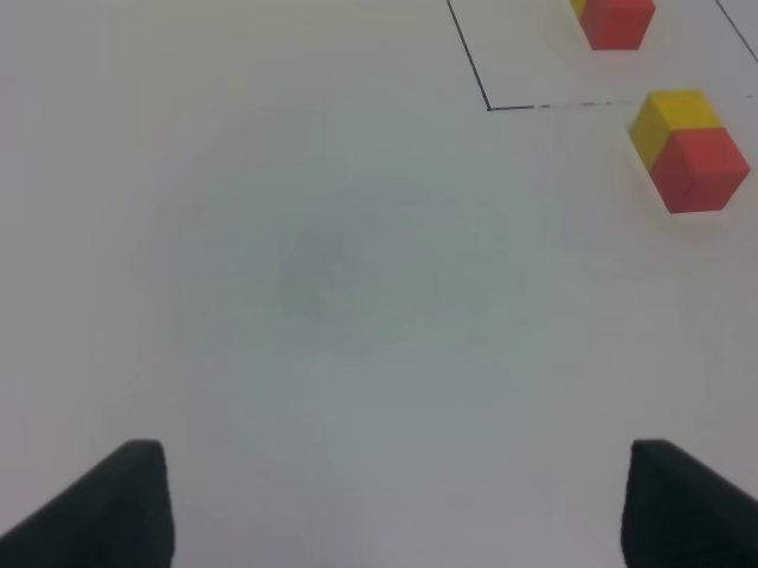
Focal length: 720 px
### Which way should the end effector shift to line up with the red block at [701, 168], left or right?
right

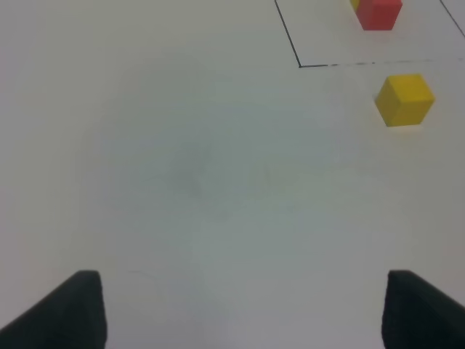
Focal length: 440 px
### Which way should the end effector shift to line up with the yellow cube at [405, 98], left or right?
right

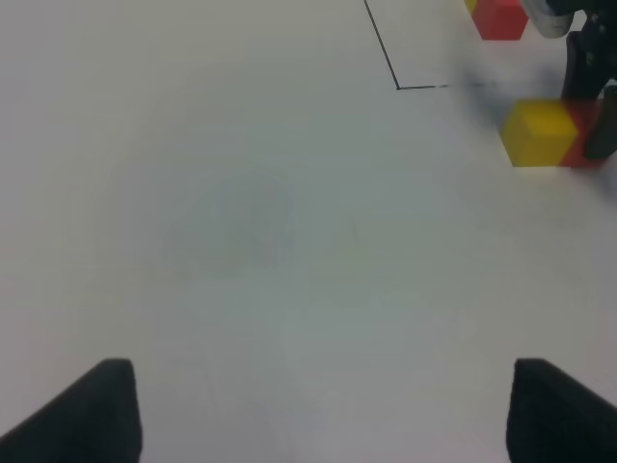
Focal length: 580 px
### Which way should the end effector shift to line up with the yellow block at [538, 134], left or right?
right

